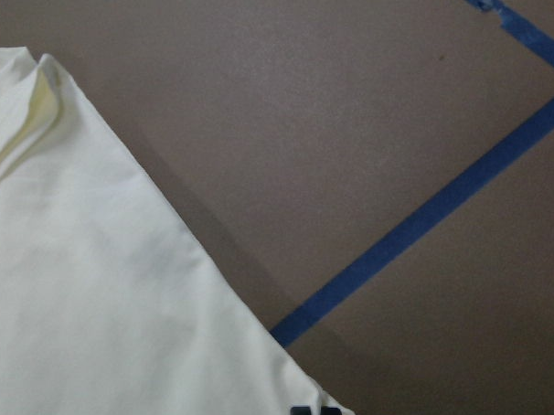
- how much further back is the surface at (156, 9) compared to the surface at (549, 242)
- The surface at (156, 9) is farther by 8.5 cm.
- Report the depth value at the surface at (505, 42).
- Roughly 19.2 cm.
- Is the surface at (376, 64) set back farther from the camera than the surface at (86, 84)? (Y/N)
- N
